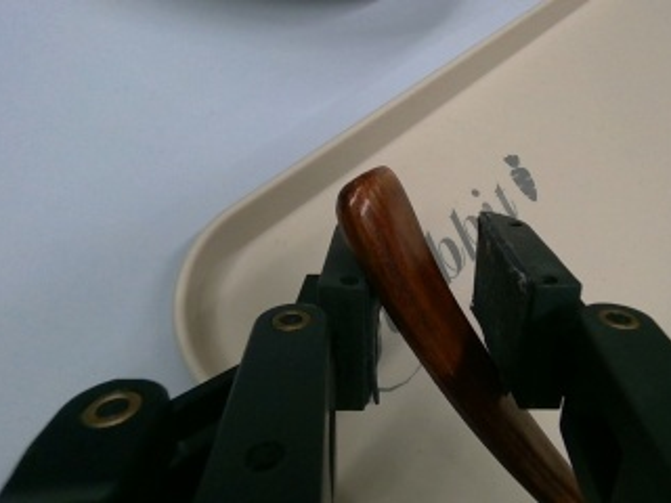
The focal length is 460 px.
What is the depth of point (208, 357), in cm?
11.1
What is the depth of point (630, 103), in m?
0.193
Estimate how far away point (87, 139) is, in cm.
13.2
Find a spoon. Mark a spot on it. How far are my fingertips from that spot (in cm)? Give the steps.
Where the fingertips would meet: at (439, 277), depth ≈ 11.2 cm
Spoon: at (426, 304), depth ≈ 8.3 cm
Ahead = object depth − fingertip depth = 8.3 − 11.2 = -2.9 cm
Right of the fingertips ≈ -0.5 cm
Down from the fingertips ≈ 0.3 cm
Total distance = √(ahead² + right² + down²) = √((-2.9)² + (-0.5)² + 0.3²) = 3.0 cm
